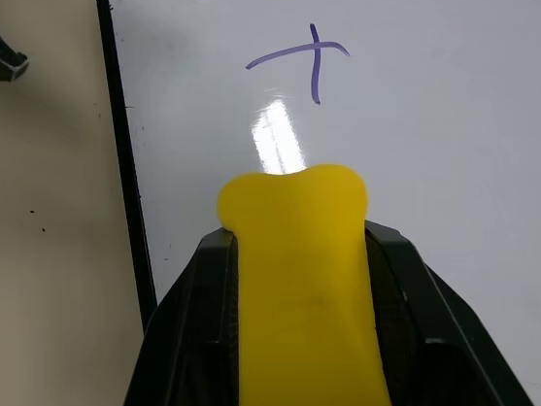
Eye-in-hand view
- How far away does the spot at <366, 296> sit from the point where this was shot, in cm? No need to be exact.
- Approx. 8 centimeters.
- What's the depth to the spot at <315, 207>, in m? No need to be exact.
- Approx. 0.09 meters.
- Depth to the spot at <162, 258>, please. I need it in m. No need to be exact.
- Approx. 0.12 meters.
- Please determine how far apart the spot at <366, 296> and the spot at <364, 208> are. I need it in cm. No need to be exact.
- Approx. 2 centimeters.
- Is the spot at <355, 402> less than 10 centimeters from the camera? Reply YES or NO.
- YES.
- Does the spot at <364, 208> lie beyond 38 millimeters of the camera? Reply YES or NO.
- YES.
